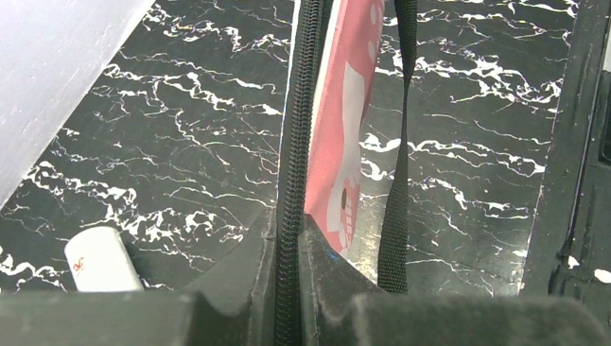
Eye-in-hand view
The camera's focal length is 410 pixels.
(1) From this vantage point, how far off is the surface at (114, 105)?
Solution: 66.7 centimetres.
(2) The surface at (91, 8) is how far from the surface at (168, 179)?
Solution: 34.9 centimetres.
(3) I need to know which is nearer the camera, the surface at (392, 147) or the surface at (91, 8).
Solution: The surface at (392, 147).
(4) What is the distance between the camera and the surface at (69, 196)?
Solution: 59.7 centimetres.
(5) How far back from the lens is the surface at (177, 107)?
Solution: 63.4 centimetres.
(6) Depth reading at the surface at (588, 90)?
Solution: 50.9 centimetres.
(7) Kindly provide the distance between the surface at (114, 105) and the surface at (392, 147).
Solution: 45.5 centimetres.
